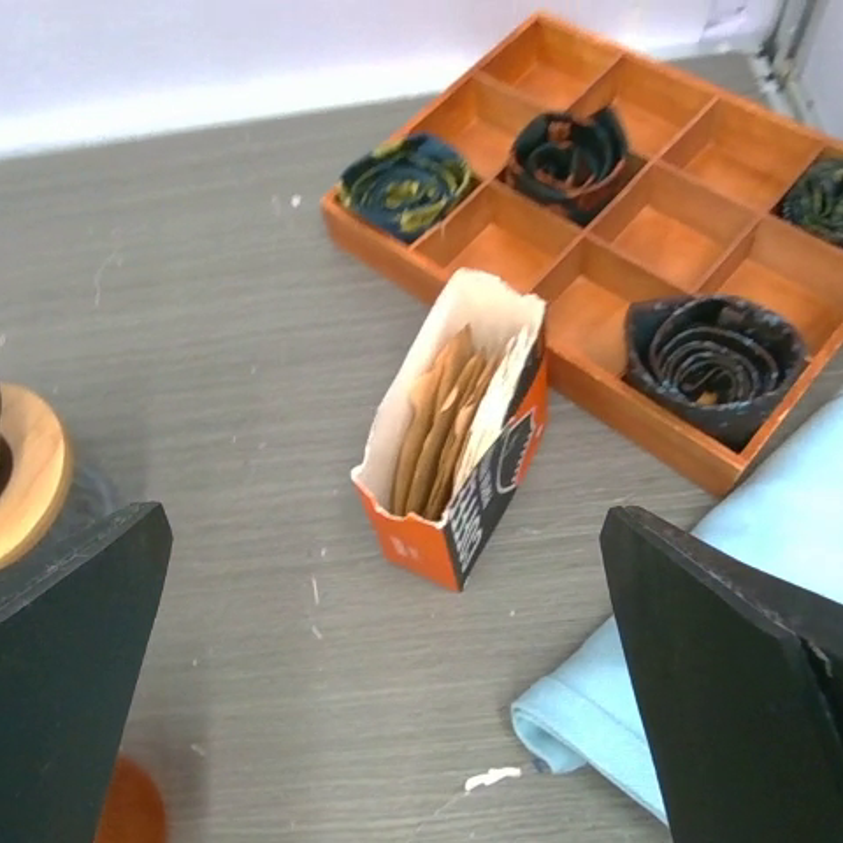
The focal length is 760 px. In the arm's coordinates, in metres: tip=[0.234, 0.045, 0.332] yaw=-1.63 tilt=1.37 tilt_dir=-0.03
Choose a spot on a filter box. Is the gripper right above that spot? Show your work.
Filter box: at (487, 473)
Going straight down, the gripper lands at: (465, 732)
Error right in the picture ≈ 0.022 m
Error up in the picture ≈ 0.118 m
Picture right, in the arm's axes = (cos(yaw), sin(yaw)) = (cos(-1.63), sin(-1.63)) = (-0.059, -0.998)
Picture up, in the arm's axes = (-sin(yaw), cos(yaw)) = (0.998, -0.059)
Move = error right · picture right + error up · picture up = 0.022 · (-0.059, -0.998) + 0.118 · (0.998, -0.059) = (0.116, -0.029) m
Target = tip + move = (0.234, 0.045) + (0.116, -0.029) = (0.350, 0.016) m
Length of the move = √(0.116² + (-0.029)²) = 0.120 m
Lined up (within 0.02 m)? 0.120 ≥ 0.02, so no
